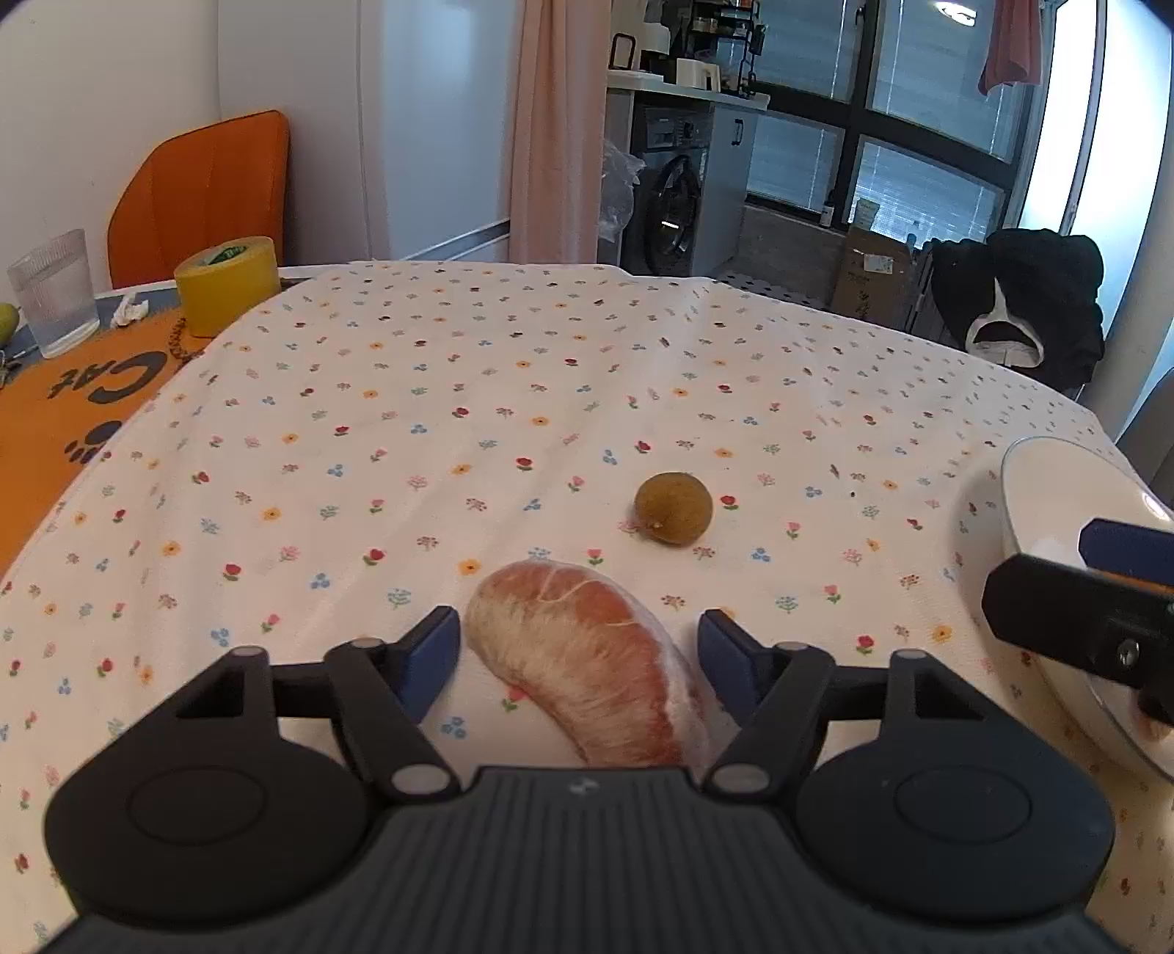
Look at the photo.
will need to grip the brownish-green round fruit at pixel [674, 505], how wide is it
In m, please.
about 0.028 metres

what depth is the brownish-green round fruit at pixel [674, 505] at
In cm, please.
about 18.9 centimetres

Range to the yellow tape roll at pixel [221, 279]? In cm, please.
about 29.5 centimetres

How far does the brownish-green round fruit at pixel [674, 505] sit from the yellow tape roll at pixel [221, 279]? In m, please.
about 0.335 metres

